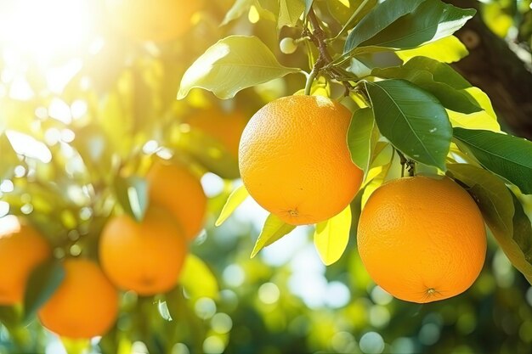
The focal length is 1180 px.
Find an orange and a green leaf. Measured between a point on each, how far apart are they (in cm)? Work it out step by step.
Orange: pixel (300, 160), depth ≈ 68.8 cm
Green leaf: pixel (233, 67), depth ≈ 73.5 cm
Offset across the image ≈ 7.1 cm
Depth offset = 73.5 - 68.8 = 4.7 cm
Straight-line distance = sqrt(offset across the image^2 + depth offset^2) = sqrt(7.1^2 + 4.7^2) = 8.5 cm
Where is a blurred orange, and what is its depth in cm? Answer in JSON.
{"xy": [143, 251], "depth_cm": 104.4}
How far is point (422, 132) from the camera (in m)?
0.655
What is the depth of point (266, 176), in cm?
69.3
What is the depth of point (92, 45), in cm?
114.9
